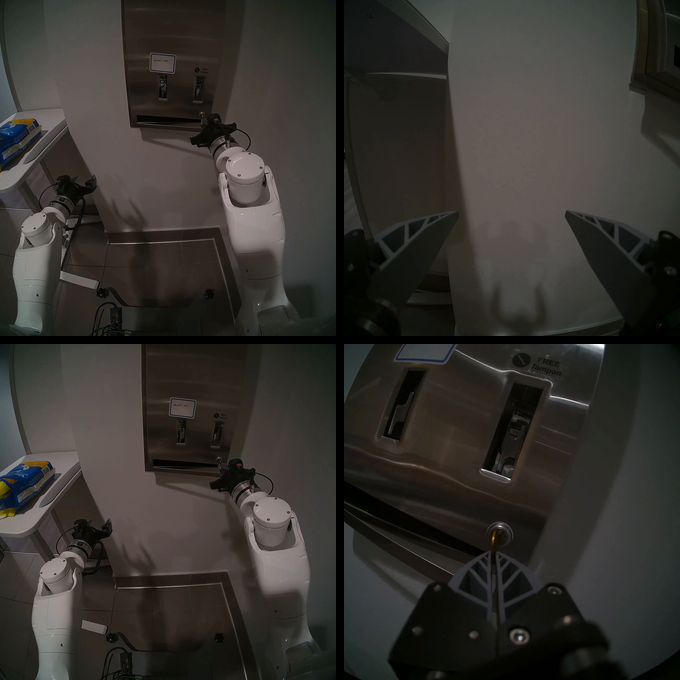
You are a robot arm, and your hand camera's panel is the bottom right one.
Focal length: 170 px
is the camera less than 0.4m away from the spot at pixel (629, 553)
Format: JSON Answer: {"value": true}
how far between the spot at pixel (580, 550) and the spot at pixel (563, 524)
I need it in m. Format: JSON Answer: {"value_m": 0.049}
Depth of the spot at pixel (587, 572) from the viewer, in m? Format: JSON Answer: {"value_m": 0.256}
